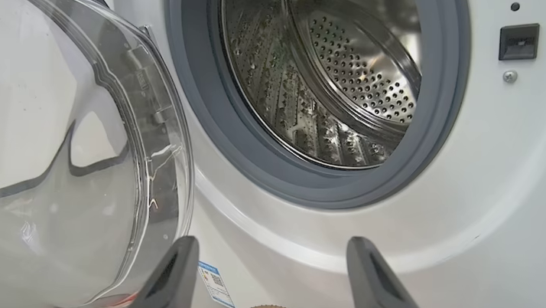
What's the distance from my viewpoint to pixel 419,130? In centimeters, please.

33.4 centimeters

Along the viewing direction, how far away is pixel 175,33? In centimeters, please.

47.6 centimeters

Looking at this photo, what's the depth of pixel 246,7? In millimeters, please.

706 millimeters

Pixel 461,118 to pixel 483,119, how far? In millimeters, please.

16 millimeters

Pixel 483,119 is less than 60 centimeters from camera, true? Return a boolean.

true

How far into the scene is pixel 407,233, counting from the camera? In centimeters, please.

38.9 centimeters

